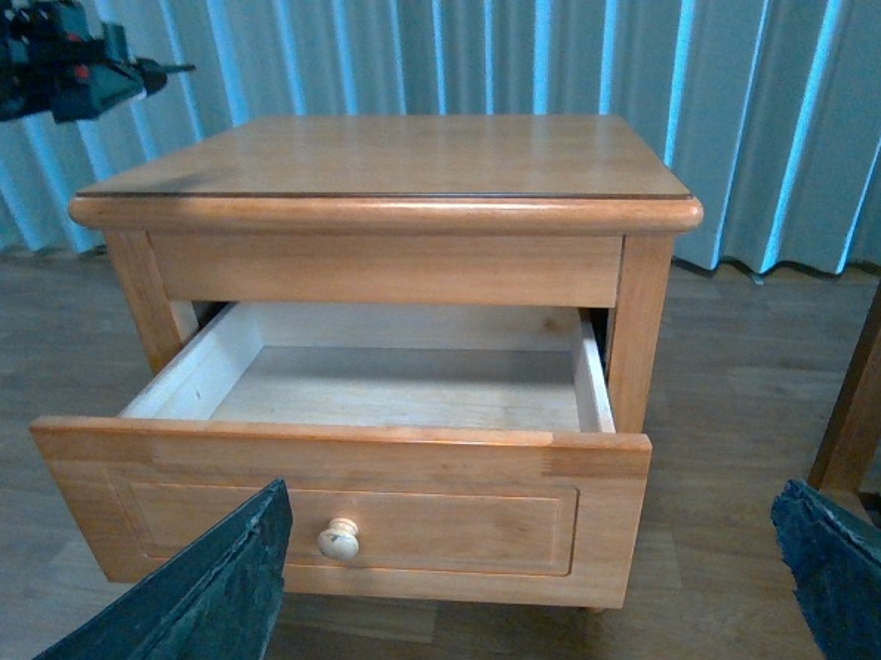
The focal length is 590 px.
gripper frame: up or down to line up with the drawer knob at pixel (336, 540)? down
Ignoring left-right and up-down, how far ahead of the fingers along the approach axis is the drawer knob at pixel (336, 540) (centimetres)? about 17.9 cm
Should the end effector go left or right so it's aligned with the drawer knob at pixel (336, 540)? left
